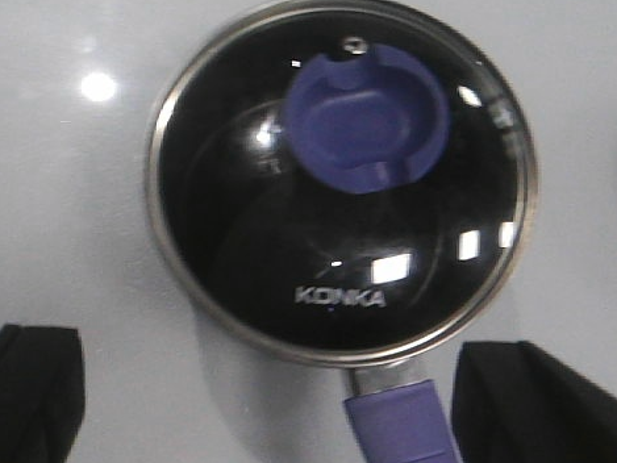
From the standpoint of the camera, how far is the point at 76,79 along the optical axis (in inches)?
14.63

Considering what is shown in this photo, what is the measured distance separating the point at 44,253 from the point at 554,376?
1.005ft

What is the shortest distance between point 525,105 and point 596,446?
0.350 meters

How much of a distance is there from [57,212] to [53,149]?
0.038 meters

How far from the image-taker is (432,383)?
0.273 m

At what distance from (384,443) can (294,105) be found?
0.442 feet

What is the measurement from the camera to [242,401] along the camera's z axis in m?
0.336

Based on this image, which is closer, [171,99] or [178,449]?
[171,99]

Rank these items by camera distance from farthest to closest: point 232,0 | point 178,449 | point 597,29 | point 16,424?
1. point 597,29
2. point 232,0
3. point 178,449
4. point 16,424

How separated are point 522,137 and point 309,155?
0.114 meters

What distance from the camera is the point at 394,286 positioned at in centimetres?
26.2

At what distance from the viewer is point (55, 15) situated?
0.381 meters

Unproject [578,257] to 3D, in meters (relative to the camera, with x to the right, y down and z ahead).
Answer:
(0.153, 0.015, 0.380)

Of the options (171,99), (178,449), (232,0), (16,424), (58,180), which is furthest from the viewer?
(232,0)

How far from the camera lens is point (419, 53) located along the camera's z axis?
0.982 ft

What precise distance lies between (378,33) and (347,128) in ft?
0.268

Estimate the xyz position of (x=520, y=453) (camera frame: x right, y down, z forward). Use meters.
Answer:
(0.027, 0.028, 0.084)

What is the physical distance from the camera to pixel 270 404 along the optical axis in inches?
13.29

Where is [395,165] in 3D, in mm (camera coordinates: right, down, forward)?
(32, -24, 238)

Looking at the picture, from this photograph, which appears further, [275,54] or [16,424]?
[275,54]

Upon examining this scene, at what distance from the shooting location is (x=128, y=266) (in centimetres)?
34.6

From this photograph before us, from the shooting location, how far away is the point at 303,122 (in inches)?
9.29
